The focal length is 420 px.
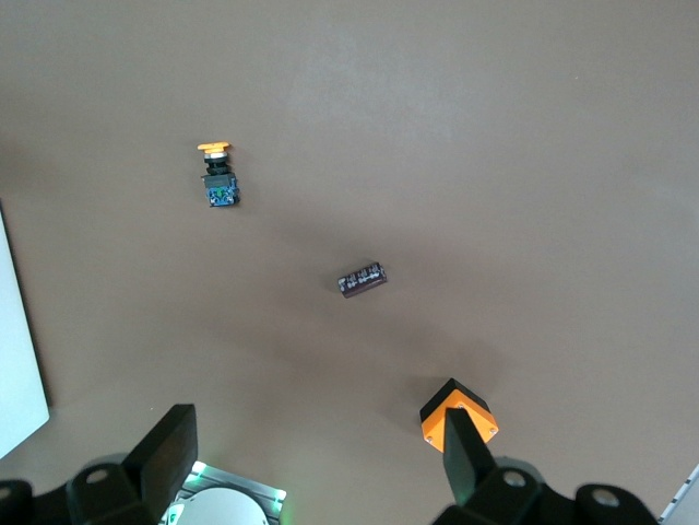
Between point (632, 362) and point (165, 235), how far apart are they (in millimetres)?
690

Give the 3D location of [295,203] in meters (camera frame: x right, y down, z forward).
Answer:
(-0.076, -0.081, 0.567)

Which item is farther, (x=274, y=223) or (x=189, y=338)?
(x=189, y=338)

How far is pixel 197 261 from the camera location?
596mm

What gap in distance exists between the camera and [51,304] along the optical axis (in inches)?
24.56

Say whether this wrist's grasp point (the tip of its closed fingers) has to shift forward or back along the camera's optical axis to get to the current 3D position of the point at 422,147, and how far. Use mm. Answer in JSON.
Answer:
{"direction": "forward", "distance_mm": 376}

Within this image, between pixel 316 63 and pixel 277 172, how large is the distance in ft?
0.466

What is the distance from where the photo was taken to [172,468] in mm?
129

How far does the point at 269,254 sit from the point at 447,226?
9.68 inches

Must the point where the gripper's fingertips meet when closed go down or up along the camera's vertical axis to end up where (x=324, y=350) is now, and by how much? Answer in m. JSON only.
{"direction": "down", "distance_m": 0.067}

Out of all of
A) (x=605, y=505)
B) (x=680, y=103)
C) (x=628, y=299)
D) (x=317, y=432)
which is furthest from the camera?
(x=317, y=432)

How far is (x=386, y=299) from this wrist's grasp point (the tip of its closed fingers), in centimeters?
43.7

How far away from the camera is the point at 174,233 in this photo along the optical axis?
58.6 centimetres

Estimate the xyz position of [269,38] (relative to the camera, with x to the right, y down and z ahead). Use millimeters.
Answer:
(-102, -277, 516)

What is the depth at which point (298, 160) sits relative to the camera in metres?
0.552

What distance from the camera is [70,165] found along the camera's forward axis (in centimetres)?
56.8

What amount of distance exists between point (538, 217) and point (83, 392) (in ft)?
2.391

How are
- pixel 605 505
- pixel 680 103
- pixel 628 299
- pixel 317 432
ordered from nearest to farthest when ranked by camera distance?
1. pixel 605 505
2. pixel 680 103
3. pixel 628 299
4. pixel 317 432

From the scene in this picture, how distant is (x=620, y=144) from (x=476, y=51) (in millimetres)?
217

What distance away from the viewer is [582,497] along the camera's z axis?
0.097 meters

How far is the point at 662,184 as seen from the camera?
538mm

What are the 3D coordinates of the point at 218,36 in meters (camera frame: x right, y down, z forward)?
(-0.164, -0.281, 0.518)

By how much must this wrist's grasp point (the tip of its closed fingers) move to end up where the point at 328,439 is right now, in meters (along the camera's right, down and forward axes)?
(-0.027, 0.215, 0.499)

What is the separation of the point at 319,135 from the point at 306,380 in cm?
35.4

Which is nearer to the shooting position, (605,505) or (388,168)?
(605,505)

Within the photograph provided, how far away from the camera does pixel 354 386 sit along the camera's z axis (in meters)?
0.636

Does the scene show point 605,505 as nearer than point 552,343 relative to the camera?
Yes
